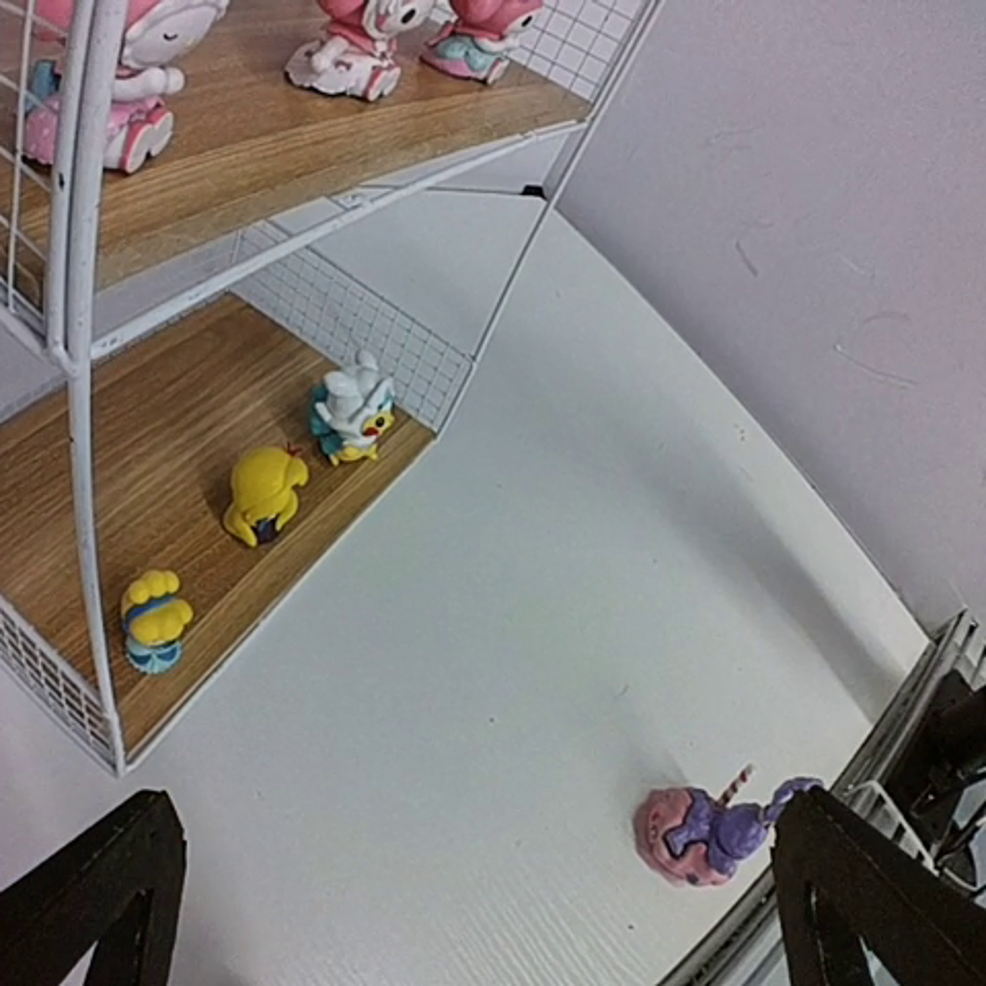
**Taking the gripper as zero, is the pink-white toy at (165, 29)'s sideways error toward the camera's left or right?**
left

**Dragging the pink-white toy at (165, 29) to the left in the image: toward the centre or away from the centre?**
away from the centre

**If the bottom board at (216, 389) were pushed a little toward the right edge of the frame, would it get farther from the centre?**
no

